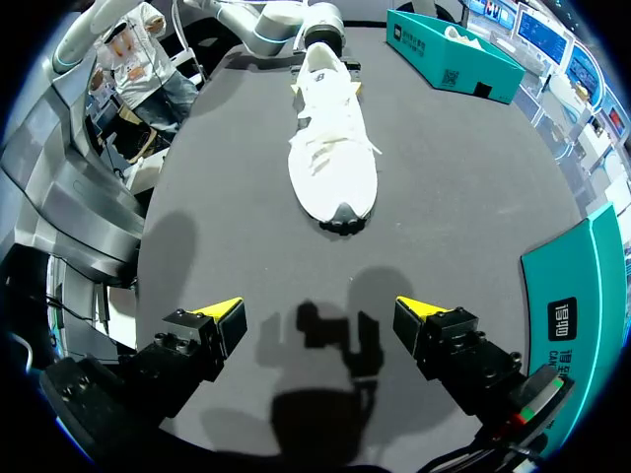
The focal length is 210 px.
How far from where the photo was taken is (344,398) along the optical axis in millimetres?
170

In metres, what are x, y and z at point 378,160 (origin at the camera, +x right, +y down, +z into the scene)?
(0.084, -0.096, 0.281)

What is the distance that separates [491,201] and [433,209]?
4.51 inches

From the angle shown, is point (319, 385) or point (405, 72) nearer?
point (319, 385)

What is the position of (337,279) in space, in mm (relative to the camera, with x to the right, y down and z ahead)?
(20, 58, 225)

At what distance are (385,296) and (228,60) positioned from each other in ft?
2.898

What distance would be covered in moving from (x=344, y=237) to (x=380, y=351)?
13.7 cm

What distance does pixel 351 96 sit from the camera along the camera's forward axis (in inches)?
9.24

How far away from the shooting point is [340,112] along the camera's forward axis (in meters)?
0.220

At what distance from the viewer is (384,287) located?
216 millimetres

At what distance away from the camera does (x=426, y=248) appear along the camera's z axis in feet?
0.742

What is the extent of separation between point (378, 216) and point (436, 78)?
38.9 cm

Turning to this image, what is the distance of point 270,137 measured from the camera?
322 mm

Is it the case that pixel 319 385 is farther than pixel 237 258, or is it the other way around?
pixel 237 258

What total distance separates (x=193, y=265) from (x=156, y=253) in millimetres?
93

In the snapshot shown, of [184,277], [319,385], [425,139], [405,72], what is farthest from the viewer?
[405,72]

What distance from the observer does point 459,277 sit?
20.7cm

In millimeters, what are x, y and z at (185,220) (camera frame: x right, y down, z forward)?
(-208, -11, 278)

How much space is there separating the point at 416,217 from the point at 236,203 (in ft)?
0.796

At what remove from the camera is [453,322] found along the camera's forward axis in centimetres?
6.5

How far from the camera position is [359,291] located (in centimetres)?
21.7

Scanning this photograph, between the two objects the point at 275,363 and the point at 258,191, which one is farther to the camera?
the point at 258,191

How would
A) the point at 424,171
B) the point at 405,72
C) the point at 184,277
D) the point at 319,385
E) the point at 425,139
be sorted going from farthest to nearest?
the point at 405,72
the point at 425,139
the point at 424,171
the point at 184,277
the point at 319,385
